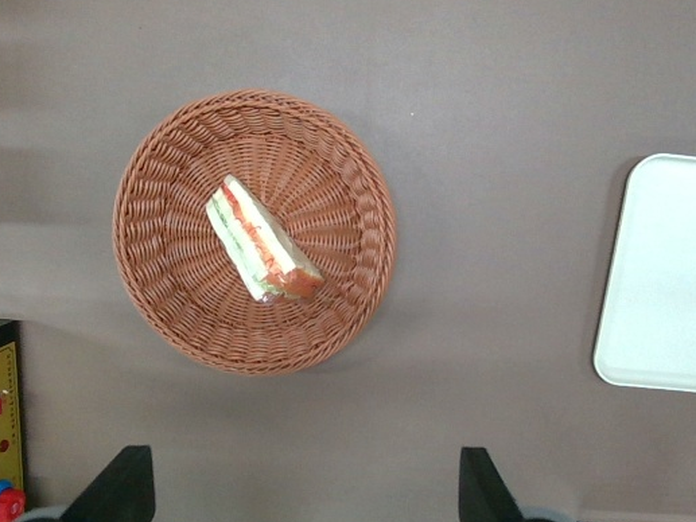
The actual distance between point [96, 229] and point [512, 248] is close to 0.474 metres.
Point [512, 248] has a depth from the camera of 0.592 metres.
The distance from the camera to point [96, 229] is 0.597 metres.
